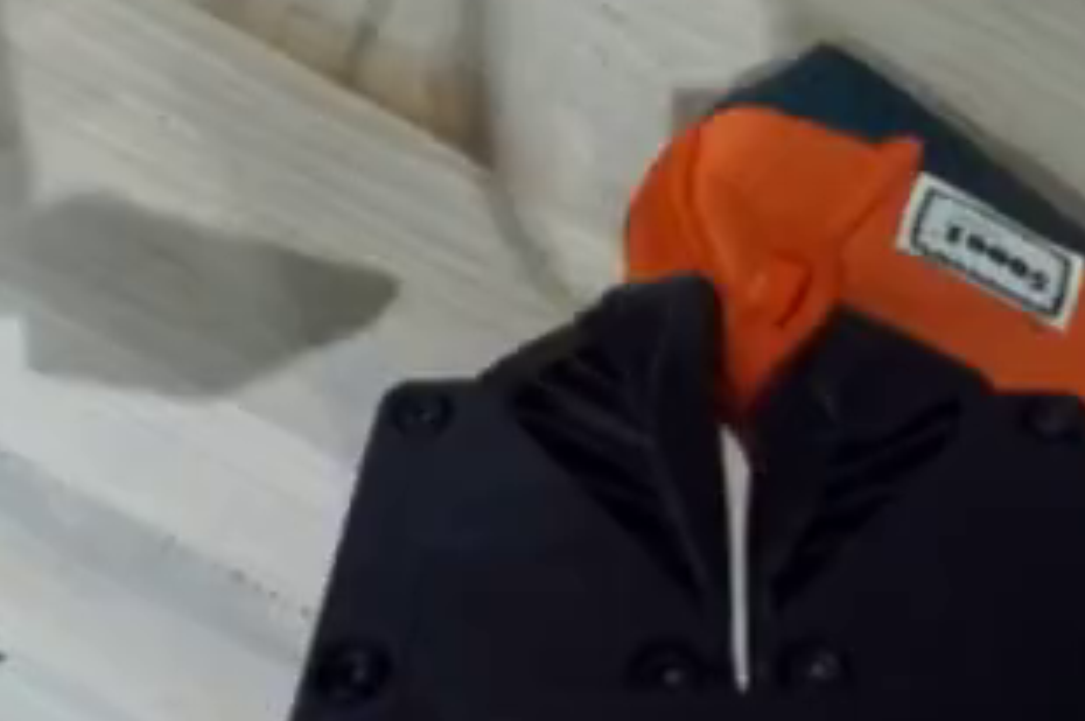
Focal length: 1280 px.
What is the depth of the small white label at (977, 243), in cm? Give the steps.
Physical size ≈ 3.8 cm
Edges: (906, 208), (1075, 292)
Size in the image = √((1075 − 906)² + (292 − 208)²) = 189 px
Depth = focal length × physical size ÷ size in the image = 1280 × 3.8 ÷ 189 = 25.7 cm
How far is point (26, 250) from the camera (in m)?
0.321
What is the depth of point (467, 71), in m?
0.295
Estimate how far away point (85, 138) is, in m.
0.310
